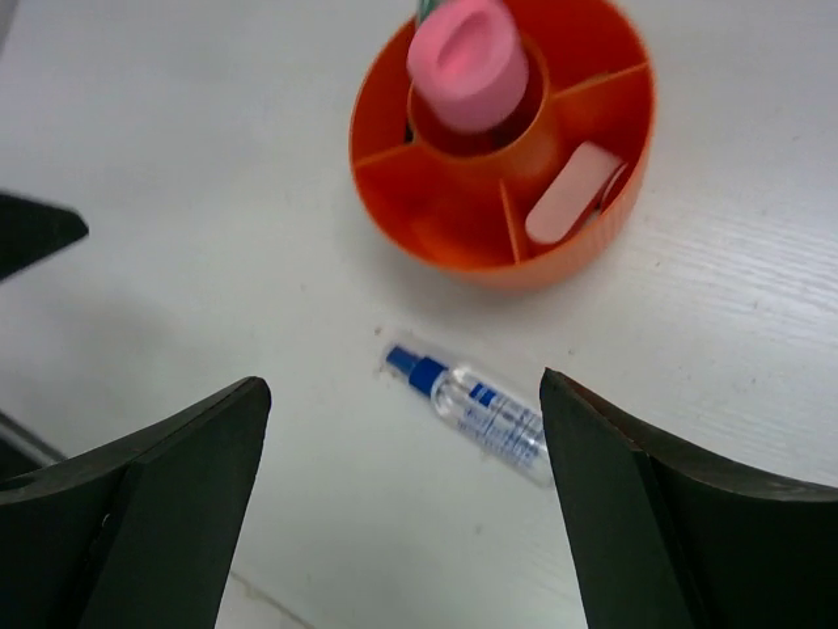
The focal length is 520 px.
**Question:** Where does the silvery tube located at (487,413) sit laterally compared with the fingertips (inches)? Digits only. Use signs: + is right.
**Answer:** +1.7

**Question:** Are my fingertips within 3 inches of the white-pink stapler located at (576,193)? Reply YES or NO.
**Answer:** NO

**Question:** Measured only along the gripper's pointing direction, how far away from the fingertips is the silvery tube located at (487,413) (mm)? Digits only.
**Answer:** 69

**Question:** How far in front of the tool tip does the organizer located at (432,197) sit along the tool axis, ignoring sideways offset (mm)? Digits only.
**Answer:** 169

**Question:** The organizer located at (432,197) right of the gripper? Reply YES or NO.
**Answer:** YES

